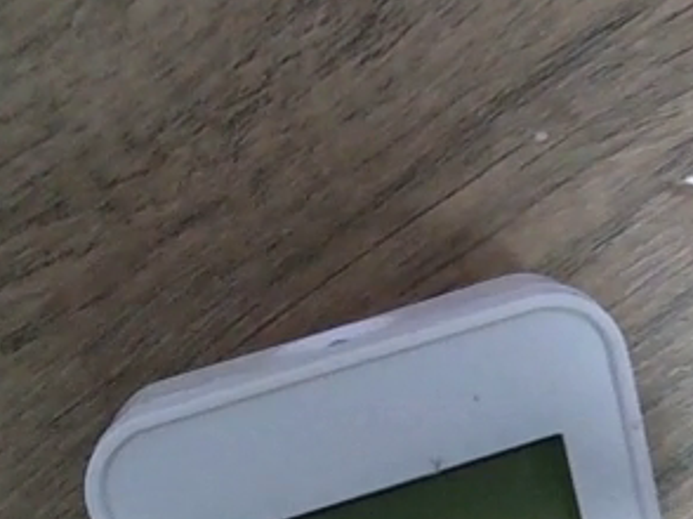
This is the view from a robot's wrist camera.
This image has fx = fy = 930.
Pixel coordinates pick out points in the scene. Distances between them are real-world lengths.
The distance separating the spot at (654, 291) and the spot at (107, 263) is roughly 61 mm.
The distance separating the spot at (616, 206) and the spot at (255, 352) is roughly 43 mm.
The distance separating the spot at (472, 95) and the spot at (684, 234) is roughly 29 mm.
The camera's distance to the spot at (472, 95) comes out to 99 mm.
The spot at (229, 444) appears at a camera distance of 87 mm.
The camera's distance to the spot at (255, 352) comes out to 96 mm.
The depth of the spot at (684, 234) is 104 mm.
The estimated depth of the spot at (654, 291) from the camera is 104 mm.
